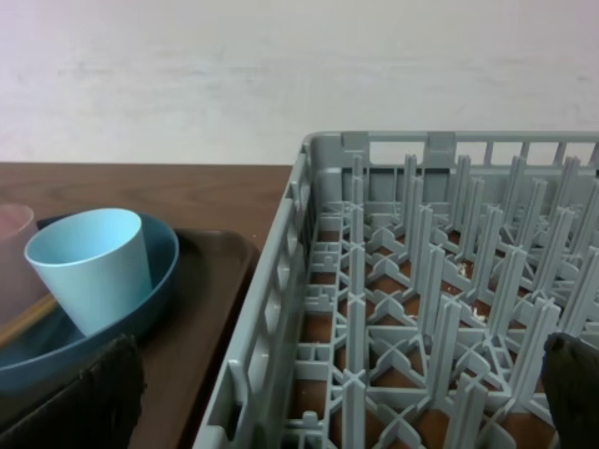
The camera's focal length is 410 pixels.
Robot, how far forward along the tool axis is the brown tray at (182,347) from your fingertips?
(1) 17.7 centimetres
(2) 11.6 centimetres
(1) 17.7 centimetres

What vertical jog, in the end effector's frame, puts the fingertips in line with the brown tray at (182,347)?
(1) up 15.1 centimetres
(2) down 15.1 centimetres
(2) down 15.1 centimetres

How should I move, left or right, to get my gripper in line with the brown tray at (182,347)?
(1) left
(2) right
(1) left

